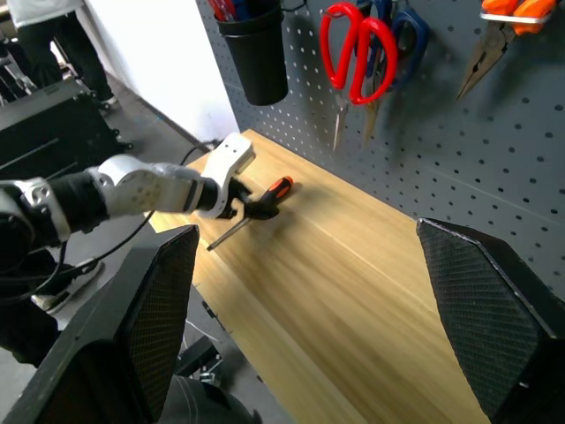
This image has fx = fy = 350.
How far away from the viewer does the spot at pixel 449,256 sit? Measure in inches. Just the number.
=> 3.4
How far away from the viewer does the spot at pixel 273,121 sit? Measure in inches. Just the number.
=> 27.8
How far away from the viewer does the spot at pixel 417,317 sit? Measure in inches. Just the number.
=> 15.3
